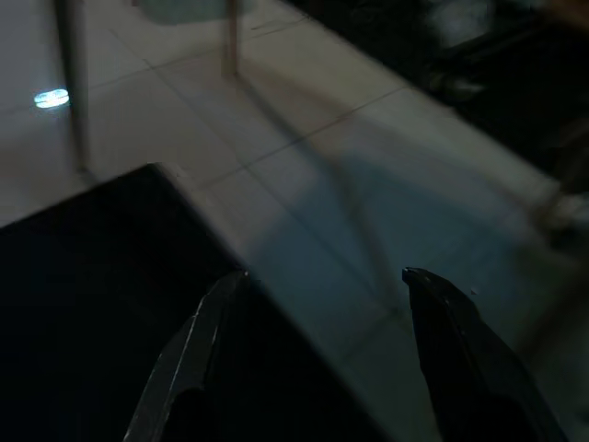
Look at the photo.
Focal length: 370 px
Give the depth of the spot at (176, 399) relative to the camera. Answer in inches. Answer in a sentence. The spot at (176, 399) lies at roughly 2.5 inches from the camera.
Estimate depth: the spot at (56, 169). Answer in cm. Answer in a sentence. Relative to the camera, the spot at (56, 169) sits at a depth of 94.3 centimetres.
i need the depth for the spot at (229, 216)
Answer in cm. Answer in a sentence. The range from the camera to the spot at (229, 216) is 92.8 centimetres.
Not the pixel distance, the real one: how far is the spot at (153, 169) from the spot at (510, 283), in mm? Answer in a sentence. The spot at (153, 169) and the spot at (510, 283) sit about 944 millimetres from each other.
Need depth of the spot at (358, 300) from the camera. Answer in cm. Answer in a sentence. From where the picture was taken, the spot at (358, 300) is about 84.7 centimetres away.
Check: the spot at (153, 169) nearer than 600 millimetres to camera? No
